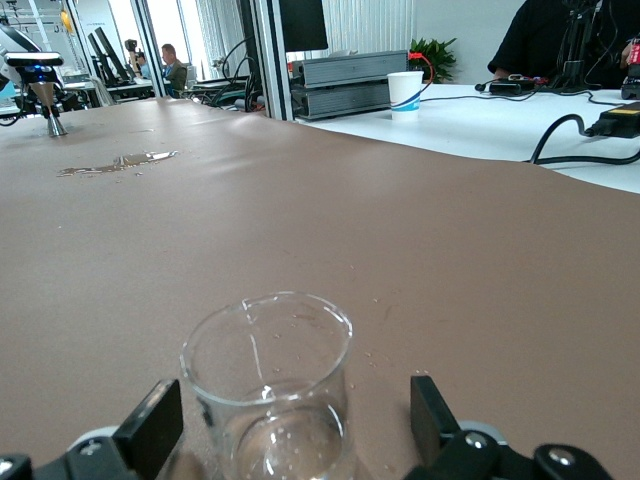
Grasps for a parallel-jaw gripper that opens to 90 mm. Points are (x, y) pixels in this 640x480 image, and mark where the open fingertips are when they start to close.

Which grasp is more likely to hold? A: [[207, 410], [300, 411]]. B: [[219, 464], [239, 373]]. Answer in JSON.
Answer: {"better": "B", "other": "slips"}

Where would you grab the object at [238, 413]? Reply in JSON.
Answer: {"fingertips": [[249, 455], [256, 375]]}

